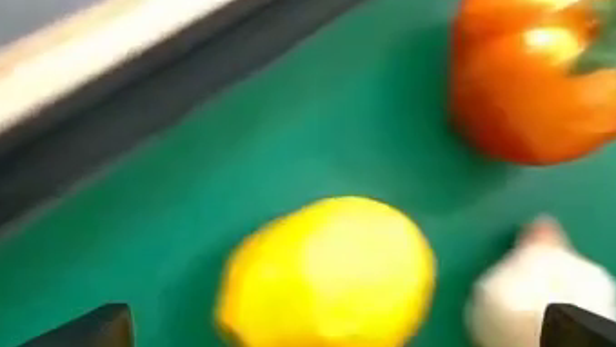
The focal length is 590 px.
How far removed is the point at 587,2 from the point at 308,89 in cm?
9.3

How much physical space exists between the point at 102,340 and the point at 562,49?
165 millimetres

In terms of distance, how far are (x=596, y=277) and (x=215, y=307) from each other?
123 mm

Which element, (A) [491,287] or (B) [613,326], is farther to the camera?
(A) [491,287]

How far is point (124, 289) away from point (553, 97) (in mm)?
148

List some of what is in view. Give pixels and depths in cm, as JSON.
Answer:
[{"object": "lemon", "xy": [324, 291], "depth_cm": 14.2}]

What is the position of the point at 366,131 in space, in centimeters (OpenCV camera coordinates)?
(2.1, -1.5, 21.6)

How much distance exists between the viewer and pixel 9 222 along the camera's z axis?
154mm

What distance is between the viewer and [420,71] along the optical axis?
0.23 metres

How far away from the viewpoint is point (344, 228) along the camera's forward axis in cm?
15.1

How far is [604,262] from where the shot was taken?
0.26 meters

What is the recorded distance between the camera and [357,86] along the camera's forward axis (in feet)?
0.72

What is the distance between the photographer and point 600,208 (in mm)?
262

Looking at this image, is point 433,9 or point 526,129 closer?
point 526,129

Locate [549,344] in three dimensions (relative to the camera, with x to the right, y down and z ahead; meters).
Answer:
(0.043, 0.031, 0.103)

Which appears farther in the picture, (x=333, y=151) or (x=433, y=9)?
(x=433, y=9)

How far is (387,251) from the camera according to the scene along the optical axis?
0.506 ft

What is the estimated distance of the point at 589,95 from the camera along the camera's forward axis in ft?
0.64
